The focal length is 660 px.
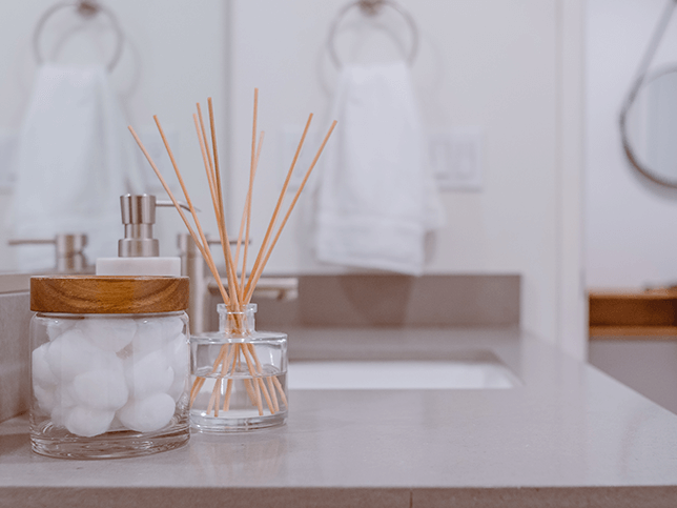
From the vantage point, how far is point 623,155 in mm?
2430

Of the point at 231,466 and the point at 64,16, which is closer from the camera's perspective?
the point at 231,466

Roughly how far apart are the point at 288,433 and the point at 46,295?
0.21 m

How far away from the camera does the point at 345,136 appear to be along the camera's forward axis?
51.9 inches

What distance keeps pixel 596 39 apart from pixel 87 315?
2.43 m

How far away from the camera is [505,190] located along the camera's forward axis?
54.5 inches

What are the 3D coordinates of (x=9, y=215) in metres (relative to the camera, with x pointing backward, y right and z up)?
(-0.85, -0.43, 0.05)

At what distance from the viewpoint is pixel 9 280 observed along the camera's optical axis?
23.8 inches

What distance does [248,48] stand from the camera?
1384 mm

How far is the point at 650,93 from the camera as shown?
7.83 ft

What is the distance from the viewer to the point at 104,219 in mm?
978

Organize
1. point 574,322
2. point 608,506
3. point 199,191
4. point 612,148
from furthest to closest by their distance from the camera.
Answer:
point 612,148
point 574,322
point 199,191
point 608,506

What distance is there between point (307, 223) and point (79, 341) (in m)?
0.95

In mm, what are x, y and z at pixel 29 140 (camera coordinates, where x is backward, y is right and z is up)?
(-920, -435, 160)

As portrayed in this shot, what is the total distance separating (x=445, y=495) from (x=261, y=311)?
99cm

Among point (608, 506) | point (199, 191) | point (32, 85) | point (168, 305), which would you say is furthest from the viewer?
point (199, 191)

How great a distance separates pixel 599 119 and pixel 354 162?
1.49 m

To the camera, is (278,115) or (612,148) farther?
(612,148)

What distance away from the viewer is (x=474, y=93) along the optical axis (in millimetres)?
1380

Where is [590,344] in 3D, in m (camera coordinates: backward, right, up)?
(-1.55, 0.59, -0.21)

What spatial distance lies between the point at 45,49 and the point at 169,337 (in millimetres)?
650

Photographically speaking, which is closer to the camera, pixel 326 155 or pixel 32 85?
pixel 32 85

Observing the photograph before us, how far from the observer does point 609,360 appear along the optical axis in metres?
1.54
